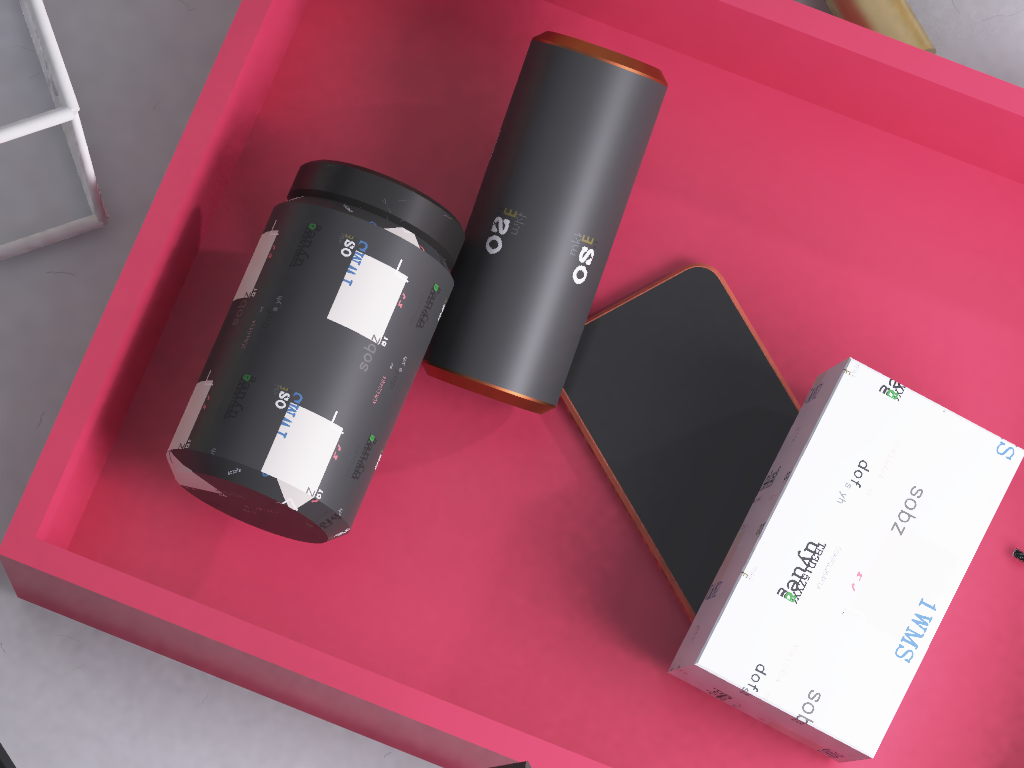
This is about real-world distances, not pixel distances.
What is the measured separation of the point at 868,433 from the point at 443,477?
0.17m

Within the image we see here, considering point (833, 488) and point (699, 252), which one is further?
point (699, 252)

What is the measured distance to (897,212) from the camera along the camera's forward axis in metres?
1.71

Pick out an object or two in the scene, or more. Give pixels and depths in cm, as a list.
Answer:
- can (545, 221): 163.7 cm
- jar (318, 352): 159.9 cm

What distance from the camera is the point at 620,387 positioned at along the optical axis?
5.522ft

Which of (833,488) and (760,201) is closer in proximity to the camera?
(833,488)

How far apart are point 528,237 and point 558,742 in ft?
0.61

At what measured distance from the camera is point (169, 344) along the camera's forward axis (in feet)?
5.56

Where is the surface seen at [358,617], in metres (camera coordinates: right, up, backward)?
(-0.057, -0.086, -1.668)

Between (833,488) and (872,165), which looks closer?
(833,488)

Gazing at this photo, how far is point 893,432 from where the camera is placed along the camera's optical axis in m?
1.61

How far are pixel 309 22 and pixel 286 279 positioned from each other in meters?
0.15

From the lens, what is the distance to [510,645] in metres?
1.67

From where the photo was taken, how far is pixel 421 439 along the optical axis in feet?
5.53

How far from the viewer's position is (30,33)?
1.72 m

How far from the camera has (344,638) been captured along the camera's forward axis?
1666mm

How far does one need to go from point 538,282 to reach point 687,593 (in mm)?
129

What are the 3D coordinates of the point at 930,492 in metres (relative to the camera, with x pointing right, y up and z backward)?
(0.149, -0.039, -1.605)
